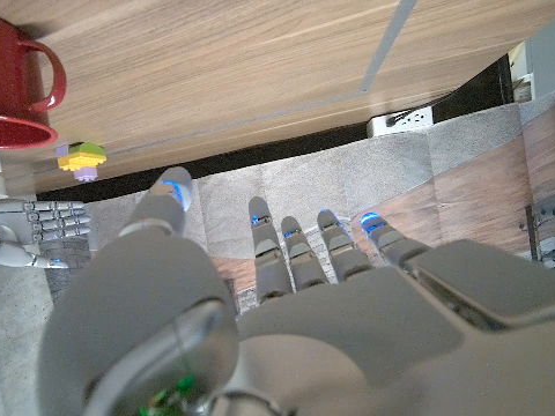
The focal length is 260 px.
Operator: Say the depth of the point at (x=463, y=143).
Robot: 703mm
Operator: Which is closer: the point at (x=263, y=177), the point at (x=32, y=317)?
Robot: the point at (x=263, y=177)
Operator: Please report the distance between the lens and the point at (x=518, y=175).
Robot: 691mm
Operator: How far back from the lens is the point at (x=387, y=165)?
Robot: 723mm
